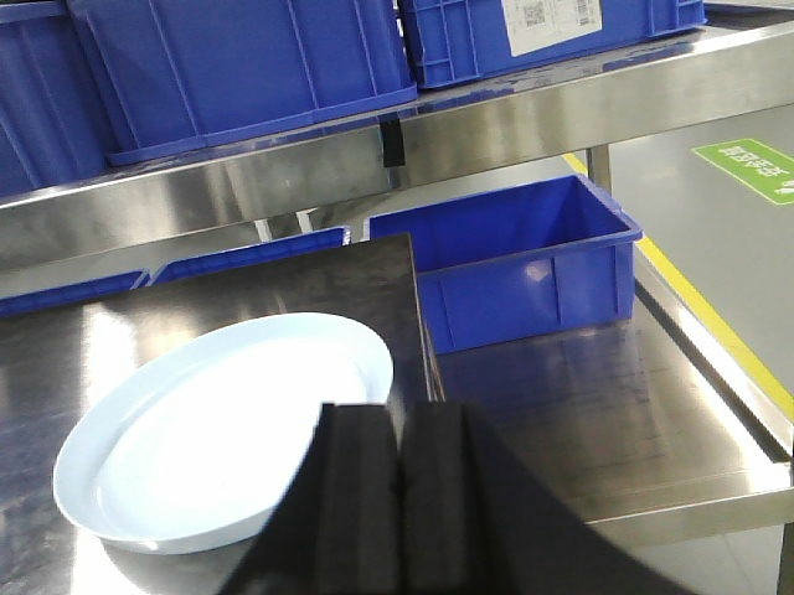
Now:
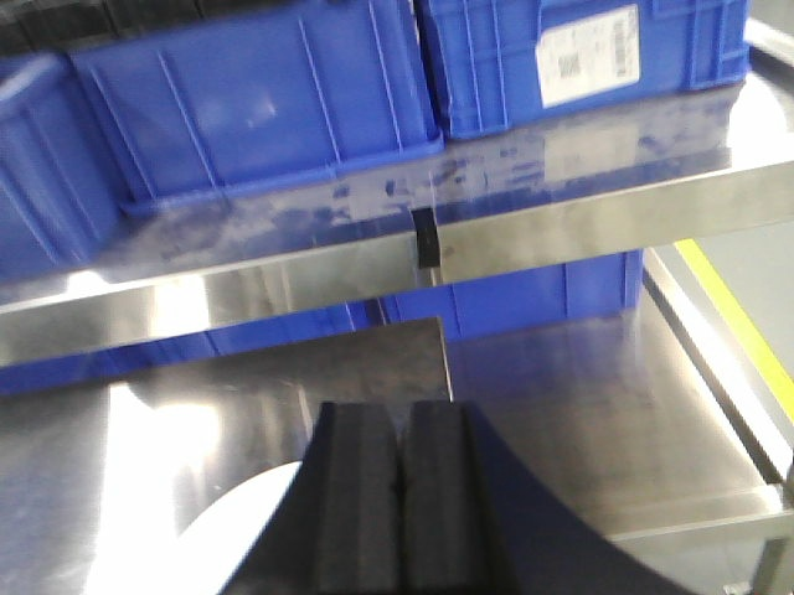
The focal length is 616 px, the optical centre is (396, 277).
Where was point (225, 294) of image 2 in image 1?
[193, 195]
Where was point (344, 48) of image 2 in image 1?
out of view
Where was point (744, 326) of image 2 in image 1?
[752, 362]
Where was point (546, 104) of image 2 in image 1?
[514, 54]
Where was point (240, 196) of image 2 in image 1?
[220, 142]
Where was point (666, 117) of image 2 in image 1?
[630, 57]
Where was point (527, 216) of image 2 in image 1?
[489, 106]
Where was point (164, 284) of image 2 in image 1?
[134, 183]
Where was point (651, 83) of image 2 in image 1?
[614, 34]
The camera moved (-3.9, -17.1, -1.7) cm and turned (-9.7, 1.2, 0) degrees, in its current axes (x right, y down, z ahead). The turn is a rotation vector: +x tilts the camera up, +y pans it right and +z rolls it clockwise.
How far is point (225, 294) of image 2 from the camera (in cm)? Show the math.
Same point in image 1: (193, 195)
Lens distortion: small
With the camera's turn undone = (193, 195) rotated by (9.7, -1.2, 0) degrees = (170, 84)
Shift in y = 84 - 294 = -210 px
Pixels from centre = 84 - 277 = -193 px
Depth = (focal length * move down - pixels from centre * move ahead) / shift = (616 * (-17.1) - (-193) * (-1.7)) / (-210) = (-10533.6 - 328.1) / (-210) = -10861.7 / (-210) = 51.7 cm
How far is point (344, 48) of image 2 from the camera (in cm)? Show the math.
Same point in image 1: out of view, so can't triangulate
Estimated depth: about 57.9 cm
